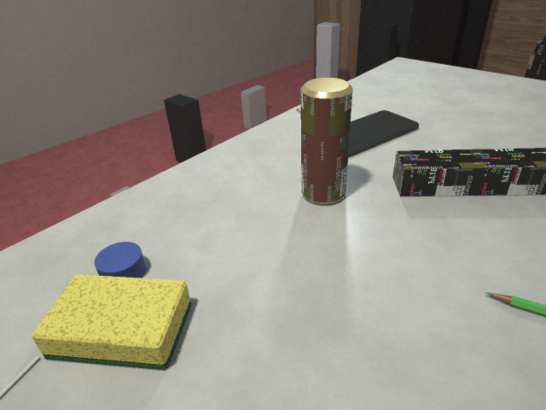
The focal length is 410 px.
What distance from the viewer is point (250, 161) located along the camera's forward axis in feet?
1.87

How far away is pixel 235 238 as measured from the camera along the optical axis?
431 mm

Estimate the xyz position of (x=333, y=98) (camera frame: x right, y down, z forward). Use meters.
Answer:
(0.060, -0.104, 0.397)

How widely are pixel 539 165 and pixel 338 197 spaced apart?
22.4 cm

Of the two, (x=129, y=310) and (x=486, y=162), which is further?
(x=486, y=162)

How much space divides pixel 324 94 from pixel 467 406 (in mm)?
285

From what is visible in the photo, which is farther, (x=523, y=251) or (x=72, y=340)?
(x=523, y=251)

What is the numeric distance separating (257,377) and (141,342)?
8.8 centimetres

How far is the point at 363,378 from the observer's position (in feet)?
0.96

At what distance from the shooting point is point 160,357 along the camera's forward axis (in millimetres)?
298

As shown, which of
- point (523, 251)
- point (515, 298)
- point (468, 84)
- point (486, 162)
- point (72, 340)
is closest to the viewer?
point (72, 340)

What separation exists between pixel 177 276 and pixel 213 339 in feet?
0.28

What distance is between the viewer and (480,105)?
2.266 feet

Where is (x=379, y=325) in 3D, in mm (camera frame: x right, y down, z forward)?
(87, 98, 331)

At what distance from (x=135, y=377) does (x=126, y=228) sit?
19.3cm

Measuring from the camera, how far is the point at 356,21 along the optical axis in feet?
8.27

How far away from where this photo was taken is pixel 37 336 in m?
0.30

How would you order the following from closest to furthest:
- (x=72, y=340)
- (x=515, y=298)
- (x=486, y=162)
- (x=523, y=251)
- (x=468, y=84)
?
(x=72, y=340)
(x=515, y=298)
(x=523, y=251)
(x=486, y=162)
(x=468, y=84)

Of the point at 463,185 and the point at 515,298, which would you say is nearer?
the point at 515,298

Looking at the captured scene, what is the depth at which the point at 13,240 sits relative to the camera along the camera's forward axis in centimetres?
192.1

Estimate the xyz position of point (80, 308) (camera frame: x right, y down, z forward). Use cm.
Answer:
(-15.2, 8.2, 32.2)

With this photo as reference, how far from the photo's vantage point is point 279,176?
0.53m

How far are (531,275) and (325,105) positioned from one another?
0.25 meters
